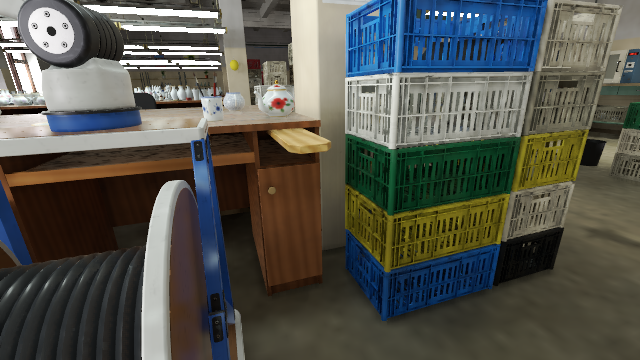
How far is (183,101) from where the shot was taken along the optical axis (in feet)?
12.001

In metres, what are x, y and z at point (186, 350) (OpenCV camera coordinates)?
(-0.183, 0.233, 0.388)

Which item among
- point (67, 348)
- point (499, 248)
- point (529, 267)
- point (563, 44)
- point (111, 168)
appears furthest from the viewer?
point (529, 267)

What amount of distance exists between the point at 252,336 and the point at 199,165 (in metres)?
0.803

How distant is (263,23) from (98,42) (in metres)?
13.105

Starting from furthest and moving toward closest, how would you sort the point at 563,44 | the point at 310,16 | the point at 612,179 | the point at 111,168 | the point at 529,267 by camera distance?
the point at 612,179
the point at 529,267
the point at 310,16
the point at 563,44
the point at 111,168

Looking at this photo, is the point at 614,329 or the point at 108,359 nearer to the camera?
the point at 108,359

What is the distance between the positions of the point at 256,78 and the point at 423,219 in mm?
7428

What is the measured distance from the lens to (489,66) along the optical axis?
3.136 ft

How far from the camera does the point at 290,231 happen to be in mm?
1224

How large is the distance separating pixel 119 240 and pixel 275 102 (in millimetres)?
1456

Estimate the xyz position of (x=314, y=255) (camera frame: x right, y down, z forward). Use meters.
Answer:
(-0.025, 0.346, 1.299)

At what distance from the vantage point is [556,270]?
143.5 centimetres

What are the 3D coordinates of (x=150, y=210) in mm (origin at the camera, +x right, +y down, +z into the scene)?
(-959, 173, 1607)

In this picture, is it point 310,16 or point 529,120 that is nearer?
point 529,120

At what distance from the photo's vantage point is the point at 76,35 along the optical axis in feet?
1.792

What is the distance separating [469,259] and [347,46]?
3.390 feet

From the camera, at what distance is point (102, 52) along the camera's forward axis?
0.599 metres

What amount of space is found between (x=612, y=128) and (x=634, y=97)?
56.3 cm

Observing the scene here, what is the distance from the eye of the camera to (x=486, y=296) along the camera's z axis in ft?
4.171

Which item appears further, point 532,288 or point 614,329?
point 532,288

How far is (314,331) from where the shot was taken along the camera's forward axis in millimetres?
1110

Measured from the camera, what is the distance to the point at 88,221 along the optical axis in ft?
4.371
